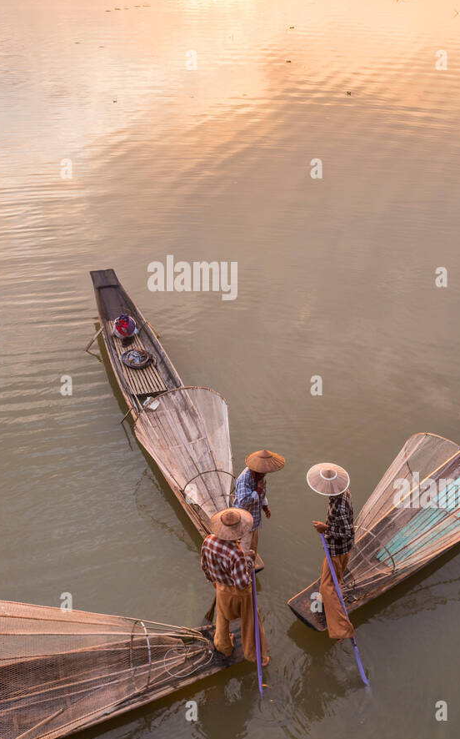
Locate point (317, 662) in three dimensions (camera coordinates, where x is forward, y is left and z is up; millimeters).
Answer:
(6372, -818, -2753)

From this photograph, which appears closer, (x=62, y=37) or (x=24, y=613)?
(x=24, y=613)

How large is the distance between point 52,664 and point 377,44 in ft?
81.1

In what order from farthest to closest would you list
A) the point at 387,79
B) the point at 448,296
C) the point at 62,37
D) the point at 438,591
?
the point at 62,37 > the point at 387,79 > the point at 448,296 > the point at 438,591

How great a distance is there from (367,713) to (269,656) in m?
0.95

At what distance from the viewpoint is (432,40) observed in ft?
79.7

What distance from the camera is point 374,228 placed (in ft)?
42.8

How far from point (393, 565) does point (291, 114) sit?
14.7 m

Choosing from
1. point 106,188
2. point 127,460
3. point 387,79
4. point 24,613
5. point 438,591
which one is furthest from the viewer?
point 387,79

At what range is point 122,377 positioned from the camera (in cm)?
882

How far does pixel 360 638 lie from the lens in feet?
21.4

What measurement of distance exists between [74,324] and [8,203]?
473 centimetres

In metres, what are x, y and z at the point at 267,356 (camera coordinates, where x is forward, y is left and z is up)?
(9.96, -0.58, 0.21)

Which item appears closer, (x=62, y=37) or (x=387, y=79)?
(x=387, y=79)

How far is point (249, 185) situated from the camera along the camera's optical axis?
14448 mm

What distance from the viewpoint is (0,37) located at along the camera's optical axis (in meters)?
24.1

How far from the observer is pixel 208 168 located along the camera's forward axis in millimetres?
15107

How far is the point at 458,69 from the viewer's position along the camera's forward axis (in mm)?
21360

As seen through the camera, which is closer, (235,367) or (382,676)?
(382,676)

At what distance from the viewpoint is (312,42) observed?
24.3 m

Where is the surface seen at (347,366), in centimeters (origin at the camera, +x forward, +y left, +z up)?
(981, -175, 6)

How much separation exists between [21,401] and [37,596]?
3.04 meters

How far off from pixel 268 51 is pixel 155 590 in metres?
21.8
